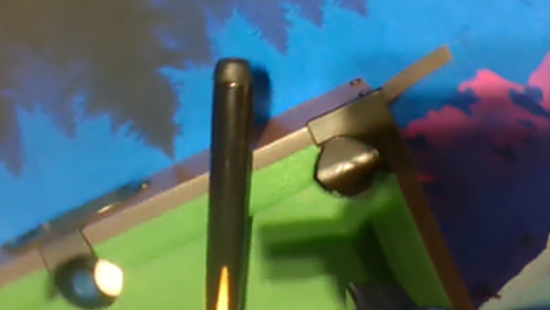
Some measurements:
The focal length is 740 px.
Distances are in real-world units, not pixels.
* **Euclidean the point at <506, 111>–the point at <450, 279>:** 11.1 centimeters
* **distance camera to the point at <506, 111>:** 42.1 centimeters
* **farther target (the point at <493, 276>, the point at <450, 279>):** The point at <493, 276>
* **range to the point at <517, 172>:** 42.8 centimeters
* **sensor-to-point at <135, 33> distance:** 41.1 centimeters
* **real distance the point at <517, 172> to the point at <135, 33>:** 22.9 centimeters
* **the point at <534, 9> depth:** 40.8 centimeters
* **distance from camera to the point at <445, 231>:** 43.6 centimeters
